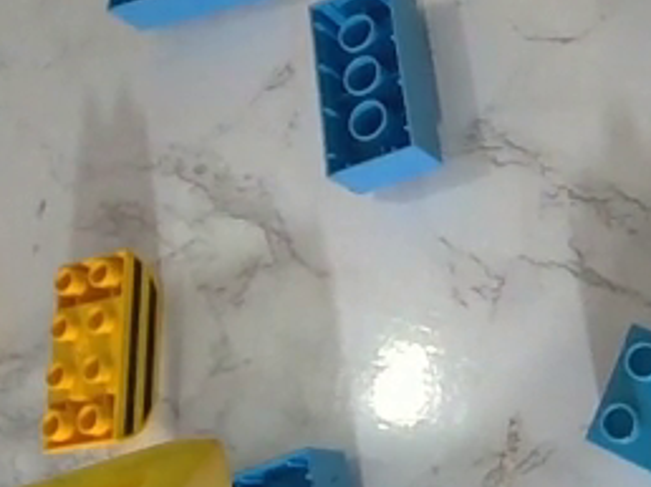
1. If I want a cropped picture showing the oblong yellow brick at pixel <97, 346> without the oblong blue brick at pixel <377, 82>, should I cut from the left or right side?
a: right b: left
a
2. Is the strip of image to the left of the oblong yellow brick at pixel <97, 346> narrower than the strip to its right?
a: no b: yes
b
